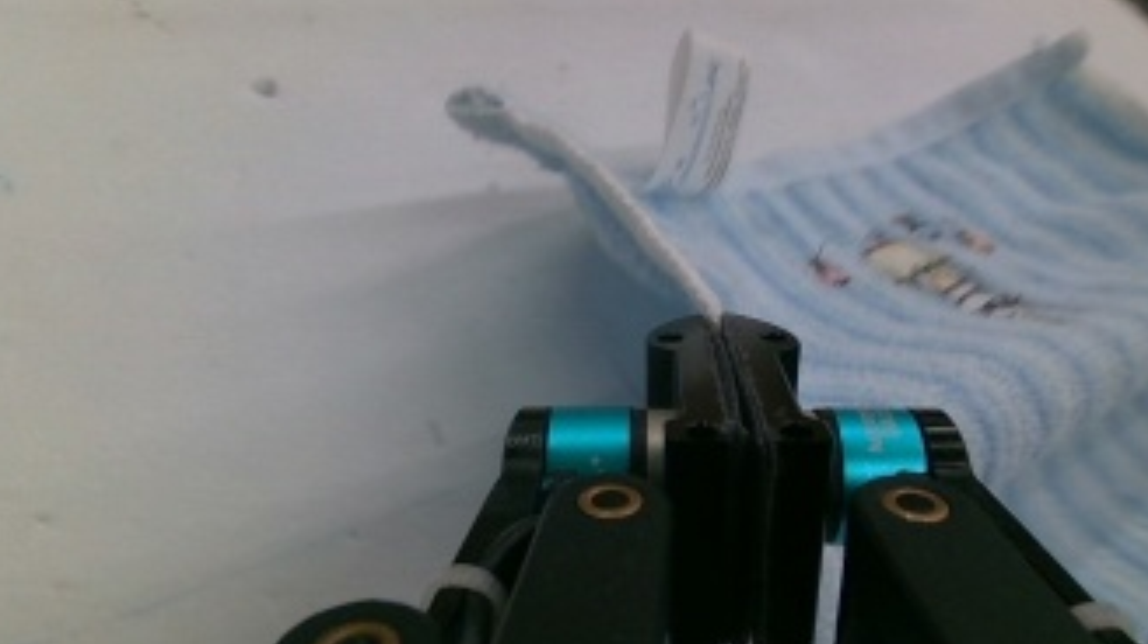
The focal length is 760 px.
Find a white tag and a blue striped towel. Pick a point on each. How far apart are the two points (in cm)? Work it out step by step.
White tag: at (684, 162), depth ≈ 19.2 cm
Blue striped towel: at (1009, 271), depth ≈ 21.1 cm
Gap across the image ≈ 9.5 cm
Depth gap = 21.1 - 19.2 = 1.9 cm
Straight-line distance = √(gap across the image² + depth gap²) = √(9.5² + 1.9²) = 9.7 cm
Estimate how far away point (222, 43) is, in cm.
18.7
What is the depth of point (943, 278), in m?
0.20
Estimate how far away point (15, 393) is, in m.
0.12
